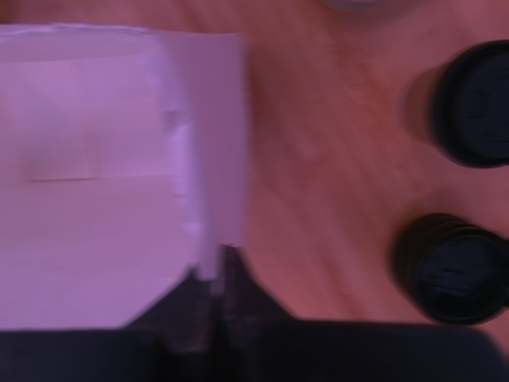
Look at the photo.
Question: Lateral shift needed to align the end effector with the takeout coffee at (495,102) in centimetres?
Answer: About 19 centimetres to the right, I think.

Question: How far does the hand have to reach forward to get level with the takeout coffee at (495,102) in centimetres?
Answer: About 15 centimetres, forward only.

